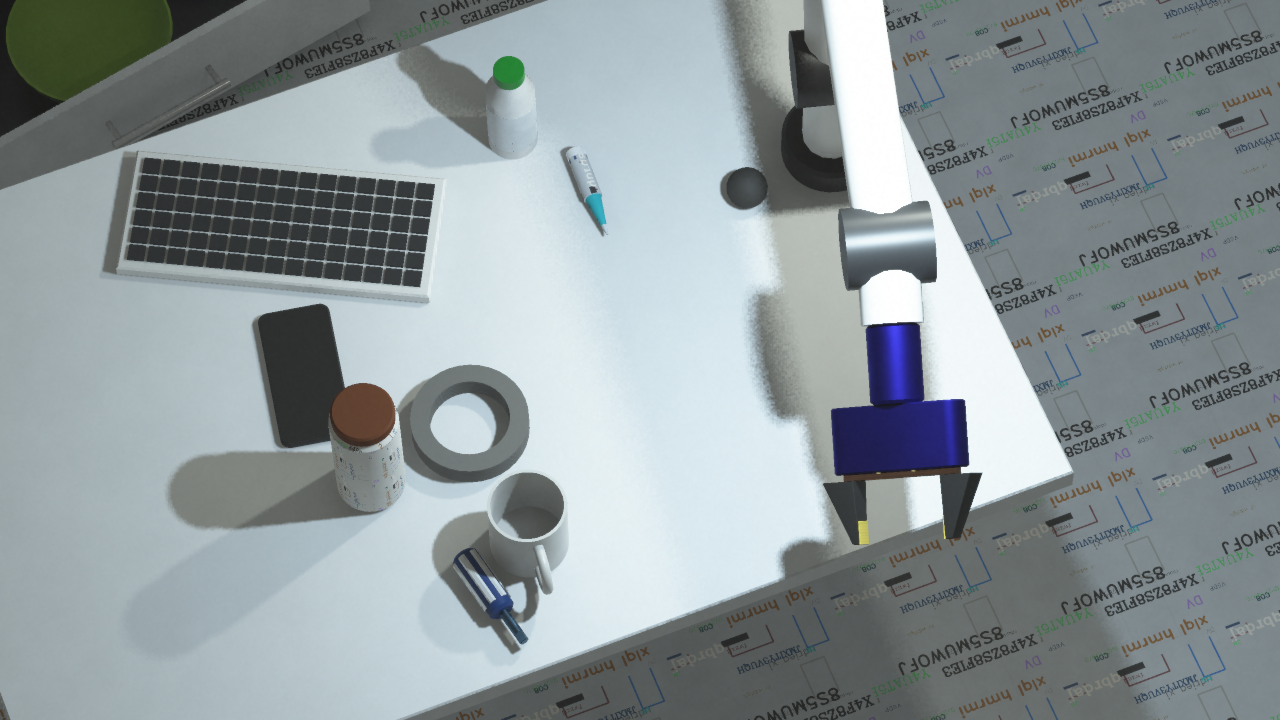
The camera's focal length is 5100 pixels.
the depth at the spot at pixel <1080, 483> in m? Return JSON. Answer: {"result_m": 5.77}
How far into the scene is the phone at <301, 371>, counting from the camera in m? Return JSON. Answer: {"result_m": 4.82}
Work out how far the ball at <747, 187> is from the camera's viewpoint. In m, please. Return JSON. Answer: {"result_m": 4.87}
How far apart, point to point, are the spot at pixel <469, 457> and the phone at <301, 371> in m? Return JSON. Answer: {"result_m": 0.19}
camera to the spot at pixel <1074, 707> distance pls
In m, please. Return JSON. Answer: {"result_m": 5.65}
